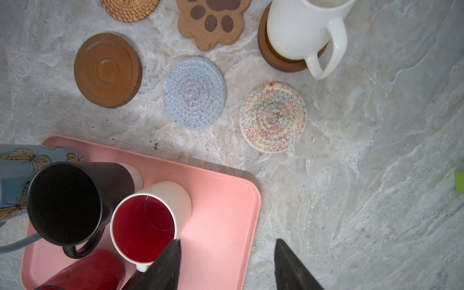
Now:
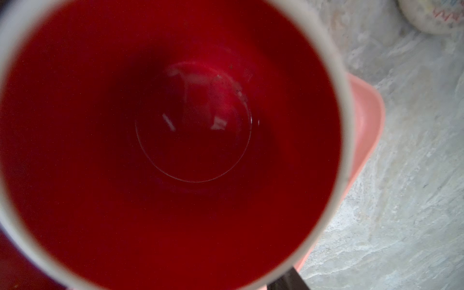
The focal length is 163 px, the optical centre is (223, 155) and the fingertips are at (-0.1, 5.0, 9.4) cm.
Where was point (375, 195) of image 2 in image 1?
[286, 234]
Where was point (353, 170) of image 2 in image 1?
[252, 223]
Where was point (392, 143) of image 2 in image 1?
[281, 201]
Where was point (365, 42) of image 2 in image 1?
[244, 160]
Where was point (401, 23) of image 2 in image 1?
[257, 151]
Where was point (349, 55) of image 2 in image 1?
[238, 165]
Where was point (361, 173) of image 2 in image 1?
[269, 220]
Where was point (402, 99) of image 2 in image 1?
[276, 180]
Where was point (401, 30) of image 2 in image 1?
[259, 153]
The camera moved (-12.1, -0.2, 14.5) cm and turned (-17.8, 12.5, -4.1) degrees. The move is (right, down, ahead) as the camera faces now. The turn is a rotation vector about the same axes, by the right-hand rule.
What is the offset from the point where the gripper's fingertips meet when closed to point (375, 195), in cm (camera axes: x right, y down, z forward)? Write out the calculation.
Match in image 1: (286, 234)
Lens distortion: small
With the camera's turn undone = (286, 234) rotated by (17.8, -12.5, 4.1) degrees = (241, 178)
Shift in x = 241 − 375 = -134 px
Pixels from centre = 241 − 223 = 18 px
Depth = (focal length × move right − pixels from centre × move ahead) ÷ shift = (163 × (-12.1) − 18 × 14.5) ÷ (-134) = (-1972.3 − 261) ÷ (-134) = -2233.3 ÷ (-134) = 16.7 cm
Right of the camera ≈ 15.6 cm
Down from the camera ≈ 3.8 cm
Offset = (right, down, depth) − fingertips = (15.6, 3.8, 16.7) − (-0.1, 5.0, 9.4) = (15.7, -1.2, 7.3) cm
Would closing now pinch that exact spot? no
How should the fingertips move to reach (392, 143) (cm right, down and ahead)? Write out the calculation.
Match in image 1: (281, 201)
Lens distortion: small
With the camera's turn undone = (281, 201) rotated by (17.8, -12.5, 4.1) degrees = (240, 151)
Shift in x = 240 − 392 = -152 px
Pixels from centre = 240 − 223 = 17 px
Depth = (focal length × move right − pixels from centre × move ahead) ÷ shift = (163 × (-12.1) − 17 × 14.5) ÷ (-152) = (-1972.3 − 246.5) ÷ (-152) = -2218.8 ÷ (-152) = 14.6 cm
Right of the camera = (x − centre x) × depth ÷ focal length = (392 − 223) × 14.6 ÷ 163 = 15.1 cm
Down from the camera = (y − centre y) × depth ÷ focal length = (143 − 155) × 14.6 ÷ 163 = -1.1 cm
Offset = (right, down, depth) − fingertips = (15.1, -1.1, 14.6) − (-0.1, 5.0, 9.4) = (15.2, -6.1, 5.2) cm
Would closing now pinch that exact spot? no
